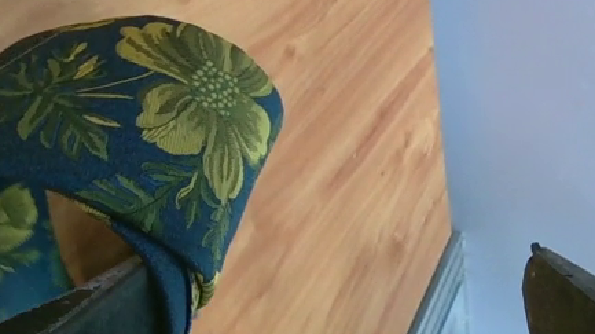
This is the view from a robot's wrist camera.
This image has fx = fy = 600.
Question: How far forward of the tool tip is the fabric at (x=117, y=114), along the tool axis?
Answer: roughly 15 mm

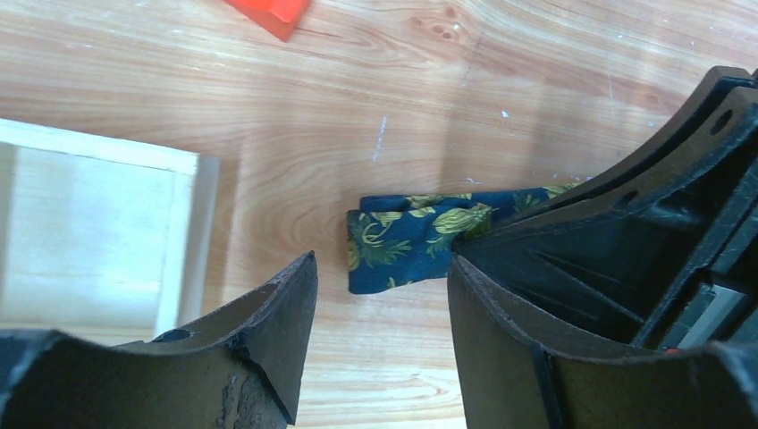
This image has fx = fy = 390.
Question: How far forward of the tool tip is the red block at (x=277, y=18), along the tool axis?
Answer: roughly 73 mm

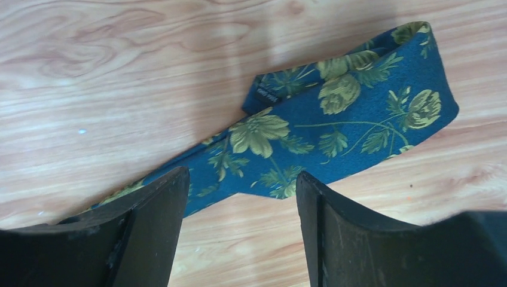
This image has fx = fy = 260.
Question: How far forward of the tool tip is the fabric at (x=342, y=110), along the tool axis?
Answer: roughly 27 mm

